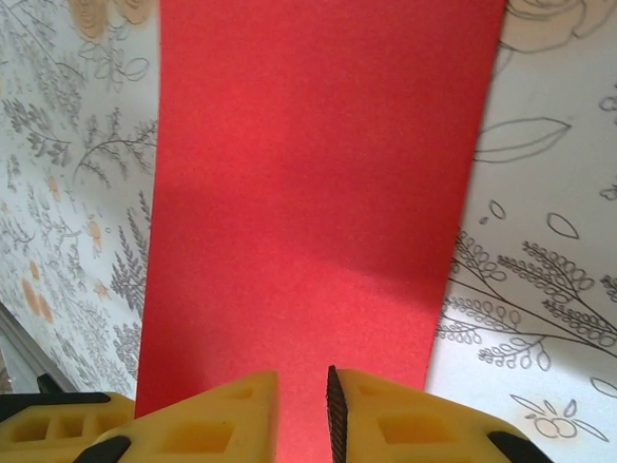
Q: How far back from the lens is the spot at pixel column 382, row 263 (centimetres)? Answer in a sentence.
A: The distance between the lens and the spot at pixel column 382, row 263 is 11.6 cm.
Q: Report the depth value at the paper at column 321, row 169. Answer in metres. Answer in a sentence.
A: Along the camera's viewing axis, the paper at column 321, row 169 is 0.121 m out.
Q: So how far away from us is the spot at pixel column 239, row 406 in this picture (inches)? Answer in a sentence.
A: The estimated depth of the spot at pixel column 239, row 406 from the camera is 2.8 in.
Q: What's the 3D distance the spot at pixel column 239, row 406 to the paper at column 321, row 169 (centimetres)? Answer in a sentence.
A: The distance of the spot at pixel column 239, row 406 from the paper at column 321, row 169 is about 7.1 cm.
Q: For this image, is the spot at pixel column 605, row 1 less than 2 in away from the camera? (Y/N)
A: N
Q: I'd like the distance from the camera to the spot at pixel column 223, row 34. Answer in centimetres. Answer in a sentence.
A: The spot at pixel column 223, row 34 lies at roughly 13.2 cm from the camera.
